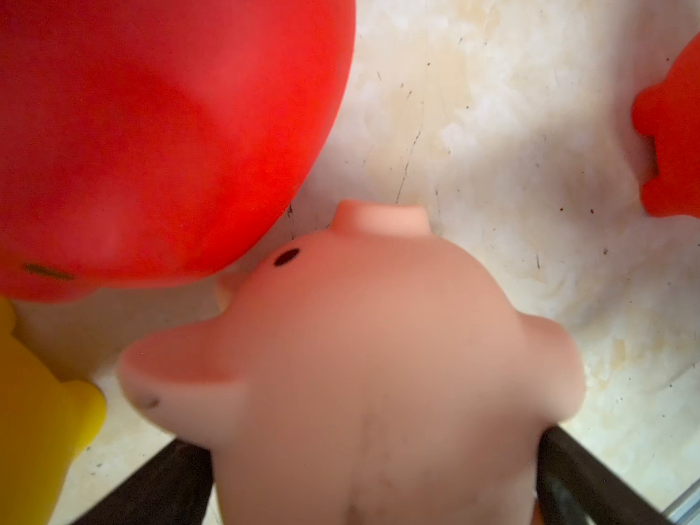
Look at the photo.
End effector frame, image vertical: up or down toward the yellow piggy bank near (x=7, y=424)? Answer: Up in the wrist-cam view.
left or right for the yellow piggy bank near (x=7, y=424) Answer: Left.
